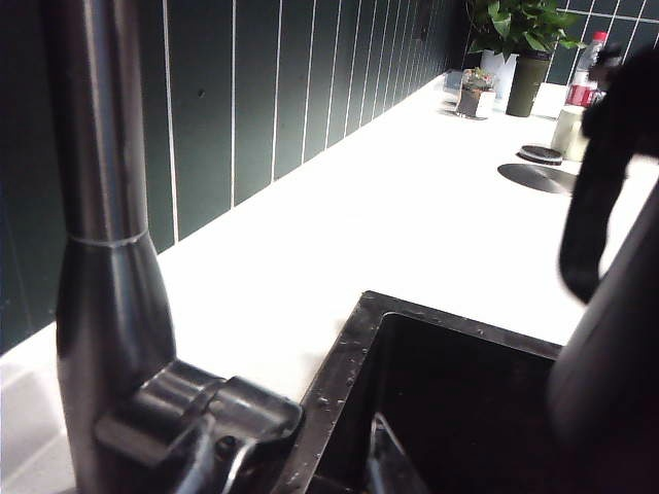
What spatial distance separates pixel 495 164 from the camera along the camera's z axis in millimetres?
844

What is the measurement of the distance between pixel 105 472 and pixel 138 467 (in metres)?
0.020

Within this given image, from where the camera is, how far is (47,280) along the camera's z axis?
0.241 m

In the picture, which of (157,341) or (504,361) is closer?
(157,341)

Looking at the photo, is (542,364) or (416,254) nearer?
(542,364)

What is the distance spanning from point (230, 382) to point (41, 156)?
142mm

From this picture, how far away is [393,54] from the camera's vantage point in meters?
0.834

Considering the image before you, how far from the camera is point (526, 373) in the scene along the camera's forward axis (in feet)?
1.189

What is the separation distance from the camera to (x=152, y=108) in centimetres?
28.0

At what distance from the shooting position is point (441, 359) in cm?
37.8

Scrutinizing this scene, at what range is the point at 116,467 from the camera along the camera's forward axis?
0.173m

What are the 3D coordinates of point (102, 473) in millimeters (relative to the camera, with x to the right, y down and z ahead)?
(-89, 85, 177)

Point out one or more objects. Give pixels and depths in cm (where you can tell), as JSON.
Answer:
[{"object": "bottle", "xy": [583, 72]}, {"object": "white counter", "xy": [391, 227], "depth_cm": 54.6}]

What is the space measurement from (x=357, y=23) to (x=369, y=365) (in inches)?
18.35

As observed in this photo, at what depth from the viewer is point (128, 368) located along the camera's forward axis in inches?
6.44

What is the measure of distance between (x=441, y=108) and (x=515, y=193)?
663 mm

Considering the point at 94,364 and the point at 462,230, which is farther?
the point at 462,230

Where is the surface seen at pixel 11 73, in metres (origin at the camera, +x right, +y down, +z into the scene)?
(-0.136, -0.073, 0.195)
